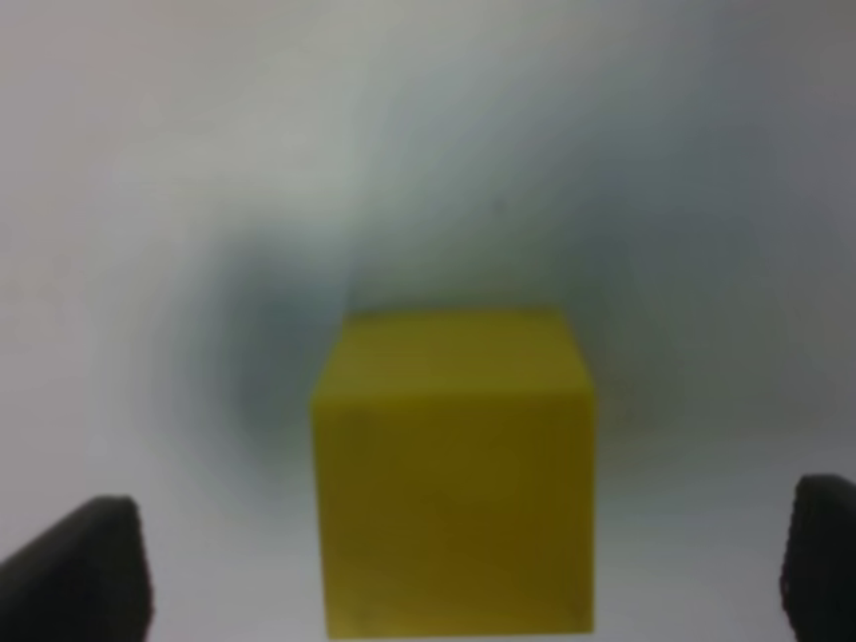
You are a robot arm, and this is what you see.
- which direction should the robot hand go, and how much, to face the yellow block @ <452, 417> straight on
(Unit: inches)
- left by 0.0 inches, then up by 0.8 inches
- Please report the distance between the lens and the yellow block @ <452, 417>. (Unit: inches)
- 4.4 inches
